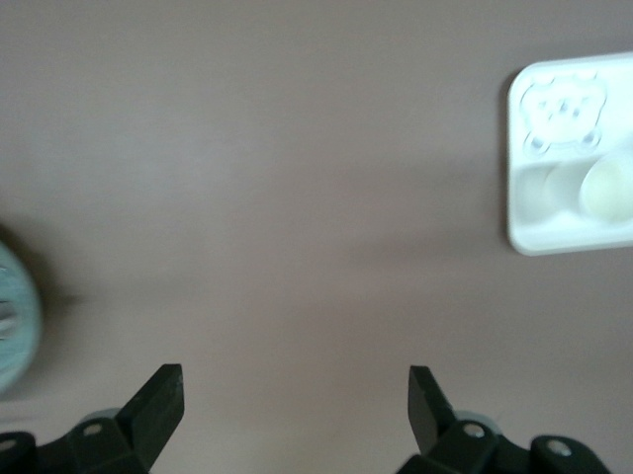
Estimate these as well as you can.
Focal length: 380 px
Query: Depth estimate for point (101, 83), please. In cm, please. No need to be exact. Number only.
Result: 44
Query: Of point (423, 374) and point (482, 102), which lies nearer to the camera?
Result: point (423, 374)
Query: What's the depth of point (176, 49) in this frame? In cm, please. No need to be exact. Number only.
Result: 43
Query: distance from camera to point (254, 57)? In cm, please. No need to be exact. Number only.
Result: 44
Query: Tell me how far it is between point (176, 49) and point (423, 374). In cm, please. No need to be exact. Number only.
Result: 44
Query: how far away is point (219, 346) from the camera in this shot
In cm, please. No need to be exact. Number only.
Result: 50
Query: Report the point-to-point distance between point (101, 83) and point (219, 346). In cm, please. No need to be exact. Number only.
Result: 35
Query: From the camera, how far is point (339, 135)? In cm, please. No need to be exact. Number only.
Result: 45
